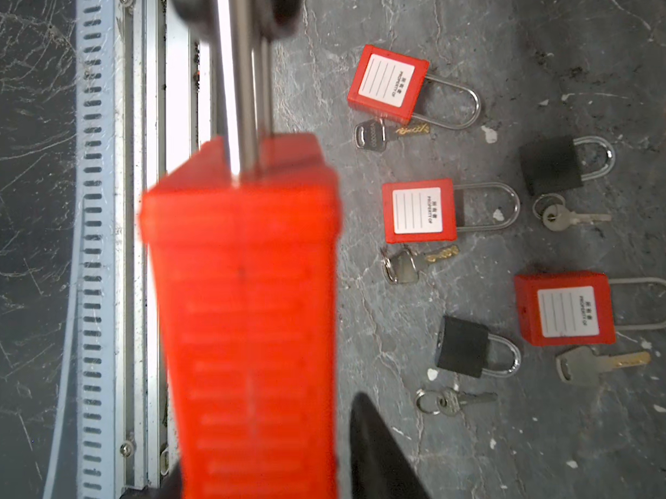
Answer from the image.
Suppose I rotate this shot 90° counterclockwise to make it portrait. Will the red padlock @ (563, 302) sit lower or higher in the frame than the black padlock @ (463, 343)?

higher

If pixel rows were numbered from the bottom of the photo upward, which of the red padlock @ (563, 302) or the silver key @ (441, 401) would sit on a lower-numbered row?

the silver key

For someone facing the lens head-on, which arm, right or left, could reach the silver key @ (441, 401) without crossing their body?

left

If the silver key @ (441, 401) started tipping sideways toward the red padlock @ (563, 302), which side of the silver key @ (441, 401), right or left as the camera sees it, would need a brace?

right

